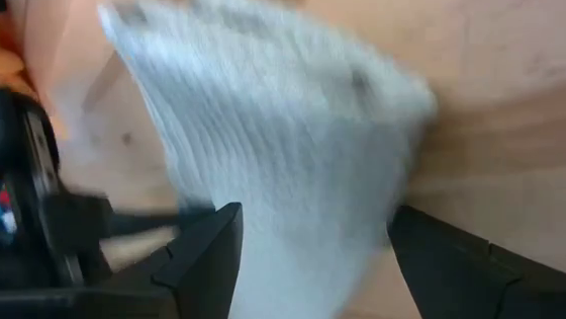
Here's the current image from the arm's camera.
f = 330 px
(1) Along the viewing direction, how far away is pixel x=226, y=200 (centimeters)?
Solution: roughly 14.6 centimeters
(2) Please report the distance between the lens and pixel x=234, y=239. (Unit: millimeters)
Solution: roughly 90 millimeters
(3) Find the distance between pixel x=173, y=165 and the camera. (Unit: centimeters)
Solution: roughly 15.1 centimeters
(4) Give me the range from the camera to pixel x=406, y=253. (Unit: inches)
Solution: roughly 3.7 inches
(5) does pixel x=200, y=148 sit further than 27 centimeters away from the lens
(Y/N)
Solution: N
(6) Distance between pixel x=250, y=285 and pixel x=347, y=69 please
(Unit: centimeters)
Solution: roughly 12.8 centimeters
